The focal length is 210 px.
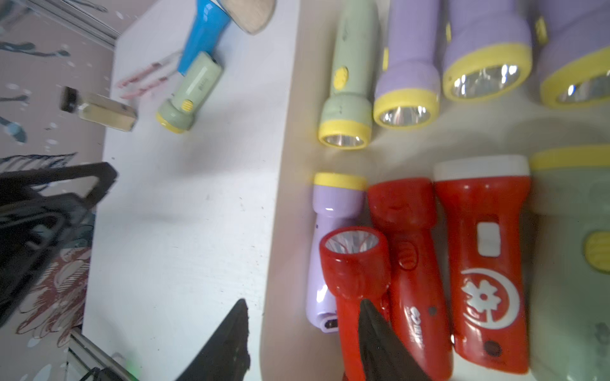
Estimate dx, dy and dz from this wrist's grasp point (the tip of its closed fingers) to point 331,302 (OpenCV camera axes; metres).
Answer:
(0.023, 0.036, 0.078)

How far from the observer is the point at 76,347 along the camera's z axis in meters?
0.504

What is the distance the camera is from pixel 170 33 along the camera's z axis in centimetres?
43.1

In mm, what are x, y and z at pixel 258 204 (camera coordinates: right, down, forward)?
(-55, 18, 267)

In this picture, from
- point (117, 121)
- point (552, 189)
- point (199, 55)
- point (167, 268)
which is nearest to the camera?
point (552, 189)

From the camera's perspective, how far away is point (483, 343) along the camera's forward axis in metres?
0.124

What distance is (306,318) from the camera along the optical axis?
7.55 inches

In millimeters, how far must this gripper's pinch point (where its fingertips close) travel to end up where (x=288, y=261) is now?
76

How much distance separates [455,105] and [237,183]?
9.79 inches

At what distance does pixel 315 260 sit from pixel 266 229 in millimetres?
97

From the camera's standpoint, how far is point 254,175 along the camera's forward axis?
0.276 metres

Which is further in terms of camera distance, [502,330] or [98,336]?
[98,336]

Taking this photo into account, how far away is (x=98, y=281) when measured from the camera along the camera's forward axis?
0.485m

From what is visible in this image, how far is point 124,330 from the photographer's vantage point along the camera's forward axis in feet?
1.321

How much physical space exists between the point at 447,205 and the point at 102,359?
66.2 cm

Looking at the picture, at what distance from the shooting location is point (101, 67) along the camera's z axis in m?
0.602

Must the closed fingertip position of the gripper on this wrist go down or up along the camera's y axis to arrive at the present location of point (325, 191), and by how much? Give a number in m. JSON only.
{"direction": "up", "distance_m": 0.048}

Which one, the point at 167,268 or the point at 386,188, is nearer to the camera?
the point at 386,188

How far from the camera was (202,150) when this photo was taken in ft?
1.103

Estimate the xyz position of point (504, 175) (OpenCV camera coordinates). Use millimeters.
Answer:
(112, -7, 118)

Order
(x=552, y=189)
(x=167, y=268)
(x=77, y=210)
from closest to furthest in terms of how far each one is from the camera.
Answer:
(x=552, y=189) < (x=77, y=210) < (x=167, y=268)

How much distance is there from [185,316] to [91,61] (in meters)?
0.696

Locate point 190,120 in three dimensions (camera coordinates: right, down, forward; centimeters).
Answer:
(-18.1, -10.2, 34.3)

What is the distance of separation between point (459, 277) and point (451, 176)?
0.194 ft

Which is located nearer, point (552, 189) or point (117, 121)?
point (552, 189)

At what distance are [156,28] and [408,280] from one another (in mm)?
634

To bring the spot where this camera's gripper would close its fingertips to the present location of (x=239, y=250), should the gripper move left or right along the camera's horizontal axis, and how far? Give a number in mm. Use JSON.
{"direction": "left", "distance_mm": 83}
